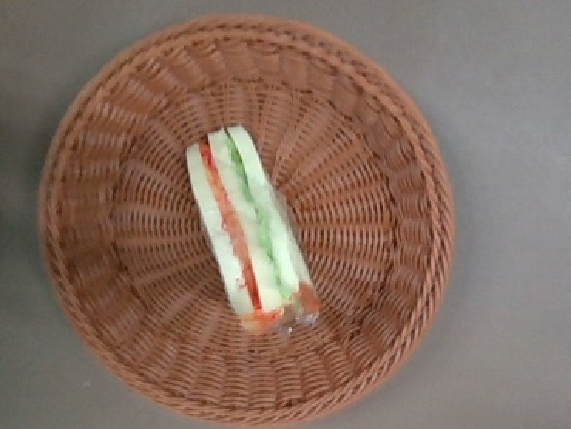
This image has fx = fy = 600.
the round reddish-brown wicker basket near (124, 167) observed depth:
45.2 centimeters
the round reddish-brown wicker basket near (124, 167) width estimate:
29.2 centimeters
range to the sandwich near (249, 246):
37.2 centimeters
